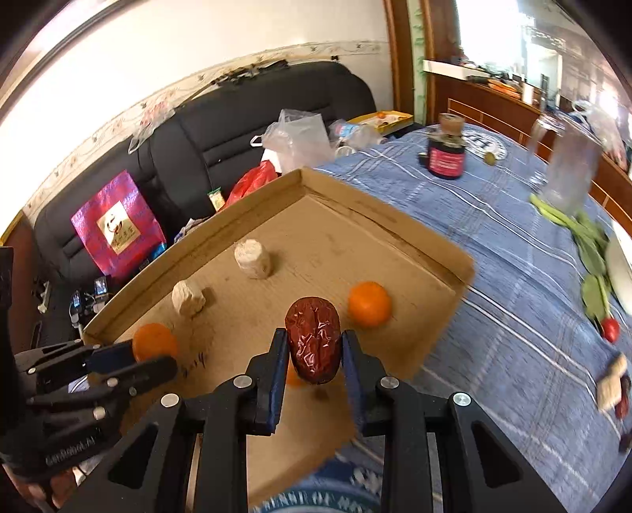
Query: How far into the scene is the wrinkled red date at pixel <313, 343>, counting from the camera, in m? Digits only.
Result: 0.108
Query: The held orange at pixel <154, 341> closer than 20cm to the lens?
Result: yes
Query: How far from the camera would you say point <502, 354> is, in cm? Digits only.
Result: 13.8
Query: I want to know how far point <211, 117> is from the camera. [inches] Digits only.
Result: 29.5
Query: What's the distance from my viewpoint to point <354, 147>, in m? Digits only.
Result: 0.798
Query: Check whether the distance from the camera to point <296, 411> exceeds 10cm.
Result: yes
